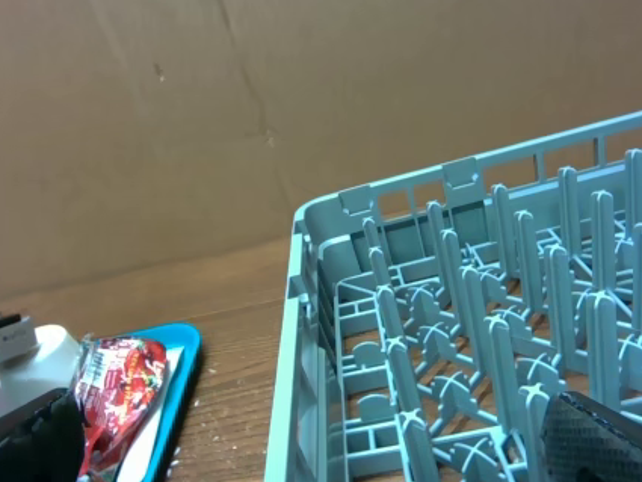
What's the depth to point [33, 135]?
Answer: Around 0.622 m.
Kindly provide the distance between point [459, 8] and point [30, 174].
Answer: Around 0.576 m.
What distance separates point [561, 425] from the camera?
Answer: Around 0.090 m.
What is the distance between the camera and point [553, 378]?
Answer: Around 0.290 m.
